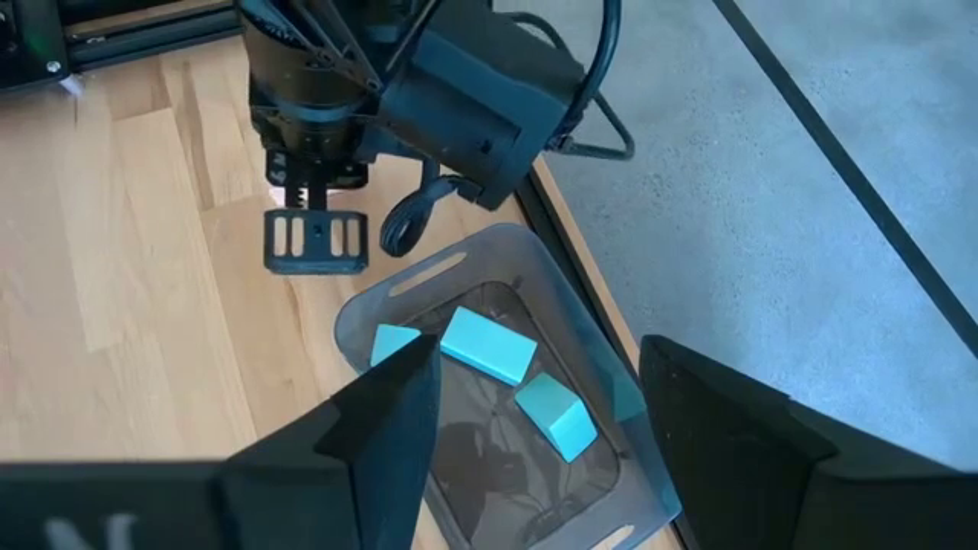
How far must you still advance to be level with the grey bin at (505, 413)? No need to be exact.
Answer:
21 centimetres in the pointing direction.
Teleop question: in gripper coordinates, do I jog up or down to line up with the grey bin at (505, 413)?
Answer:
Shift down.
